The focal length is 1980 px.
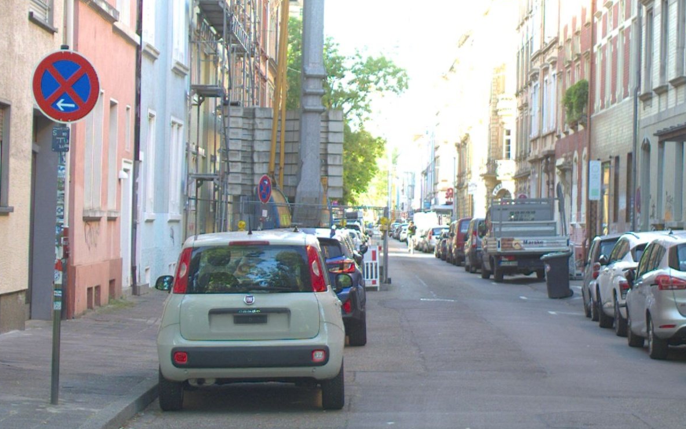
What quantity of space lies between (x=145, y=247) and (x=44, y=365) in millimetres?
17820

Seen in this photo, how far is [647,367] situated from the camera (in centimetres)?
2293

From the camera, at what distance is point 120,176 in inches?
1269

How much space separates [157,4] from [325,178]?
41.4ft

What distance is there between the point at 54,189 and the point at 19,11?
5287 mm

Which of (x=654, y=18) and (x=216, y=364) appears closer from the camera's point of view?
(x=216, y=364)

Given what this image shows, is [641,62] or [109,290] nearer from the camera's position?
[109,290]

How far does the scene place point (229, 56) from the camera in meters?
54.9

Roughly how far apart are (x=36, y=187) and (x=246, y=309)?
30.7 feet

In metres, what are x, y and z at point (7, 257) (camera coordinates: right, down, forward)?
(-3.99, 0.51, 23.47)

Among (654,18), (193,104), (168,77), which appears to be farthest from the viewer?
(654,18)

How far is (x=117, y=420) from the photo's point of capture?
48.7 feet

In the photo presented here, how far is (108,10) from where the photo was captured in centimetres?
3027

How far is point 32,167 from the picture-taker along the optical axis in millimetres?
25090

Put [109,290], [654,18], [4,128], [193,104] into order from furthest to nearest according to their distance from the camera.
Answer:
[654,18], [193,104], [109,290], [4,128]

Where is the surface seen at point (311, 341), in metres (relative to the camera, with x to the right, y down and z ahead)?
(-0.27, 1.07, 16.72)

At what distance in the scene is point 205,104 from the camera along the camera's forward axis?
1792 inches

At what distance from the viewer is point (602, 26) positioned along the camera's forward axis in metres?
70.5

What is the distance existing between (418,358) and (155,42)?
1553 centimetres

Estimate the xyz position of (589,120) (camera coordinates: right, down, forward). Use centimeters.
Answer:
(893, -339, 7216)

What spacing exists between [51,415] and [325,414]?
106 inches

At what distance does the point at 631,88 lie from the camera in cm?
6189

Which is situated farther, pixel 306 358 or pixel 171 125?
pixel 171 125
